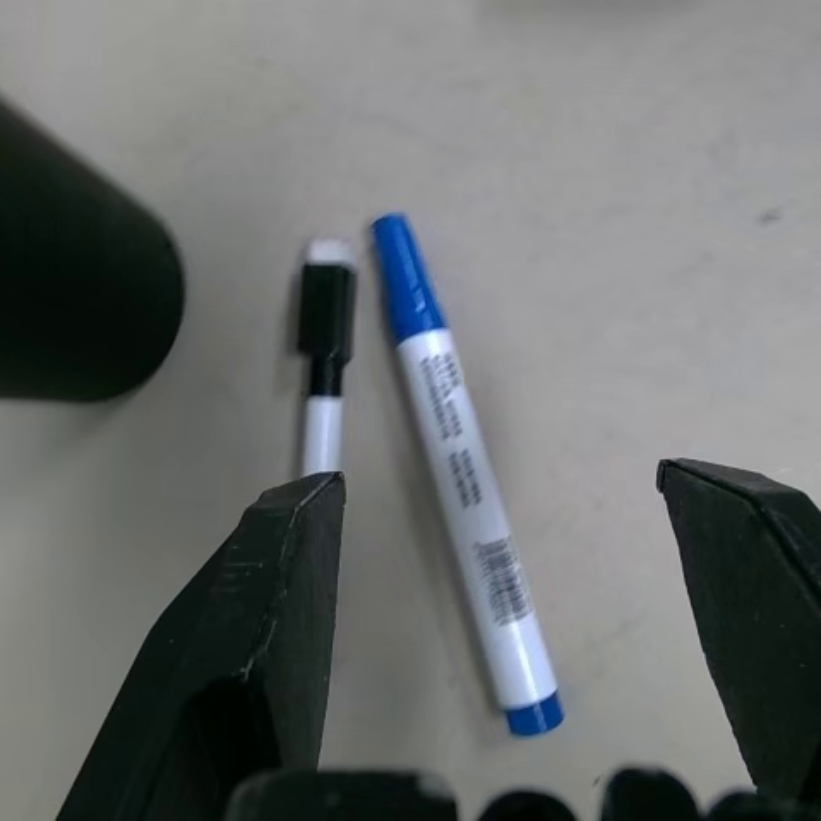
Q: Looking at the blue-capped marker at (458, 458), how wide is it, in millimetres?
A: It measures about 14 mm.
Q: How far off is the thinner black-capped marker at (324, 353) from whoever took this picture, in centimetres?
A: 16.9 cm from the camera.
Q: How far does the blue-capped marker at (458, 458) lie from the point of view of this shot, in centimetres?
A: The blue-capped marker at (458, 458) sits about 16.5 cm away.
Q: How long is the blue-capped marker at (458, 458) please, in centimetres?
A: I'd guess 12.8 cm.
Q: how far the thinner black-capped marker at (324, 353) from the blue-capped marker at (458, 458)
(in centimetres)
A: Roughly 4.2 cm.
